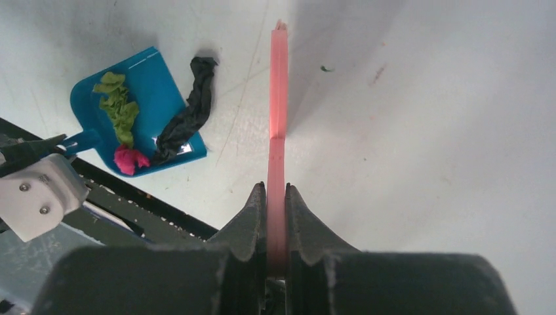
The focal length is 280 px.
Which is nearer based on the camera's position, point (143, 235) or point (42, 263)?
point (143, 235)

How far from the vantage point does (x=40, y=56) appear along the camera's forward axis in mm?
329

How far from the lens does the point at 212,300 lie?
0.101 ft

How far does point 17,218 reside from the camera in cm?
18.9

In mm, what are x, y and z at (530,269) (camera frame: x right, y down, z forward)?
(265, 118, 297)

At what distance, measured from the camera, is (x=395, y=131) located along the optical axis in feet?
0.879

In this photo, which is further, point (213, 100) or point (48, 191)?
point (213, 100)

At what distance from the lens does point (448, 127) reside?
255 mm

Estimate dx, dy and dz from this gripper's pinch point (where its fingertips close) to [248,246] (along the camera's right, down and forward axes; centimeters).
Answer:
(-0.7, 0.7, -7.4)

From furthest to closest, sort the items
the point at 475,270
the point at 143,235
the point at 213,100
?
1. the point at 143,235
2. the point at 213,100
3. the point at 475,270

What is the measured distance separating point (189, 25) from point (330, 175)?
20.7 centimetres

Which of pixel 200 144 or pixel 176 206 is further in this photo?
pixel 176 206

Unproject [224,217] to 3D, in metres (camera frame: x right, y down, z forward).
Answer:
(-0.074, 0.079, 0.373)

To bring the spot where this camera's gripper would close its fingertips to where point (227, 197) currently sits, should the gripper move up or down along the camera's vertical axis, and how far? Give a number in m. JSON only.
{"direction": "down", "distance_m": 0.033}

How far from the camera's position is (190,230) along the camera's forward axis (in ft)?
1.312

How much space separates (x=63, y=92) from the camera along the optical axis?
1.133 ft

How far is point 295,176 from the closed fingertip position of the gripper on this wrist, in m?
0.169

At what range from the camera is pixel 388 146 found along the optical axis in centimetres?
27.6

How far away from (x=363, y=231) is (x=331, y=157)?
0.101 m

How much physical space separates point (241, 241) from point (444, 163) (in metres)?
0.255

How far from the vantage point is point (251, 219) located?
97mm

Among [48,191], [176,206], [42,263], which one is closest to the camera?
[48,191]

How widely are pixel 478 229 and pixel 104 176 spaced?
47.1 cm

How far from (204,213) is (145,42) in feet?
0.710

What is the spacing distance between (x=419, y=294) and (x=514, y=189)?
0.310 metres

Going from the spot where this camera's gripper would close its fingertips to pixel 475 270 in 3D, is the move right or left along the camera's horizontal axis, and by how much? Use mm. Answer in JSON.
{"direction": "right", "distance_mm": 26}

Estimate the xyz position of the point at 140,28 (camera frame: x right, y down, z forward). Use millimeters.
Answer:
(-141, -131, 284)
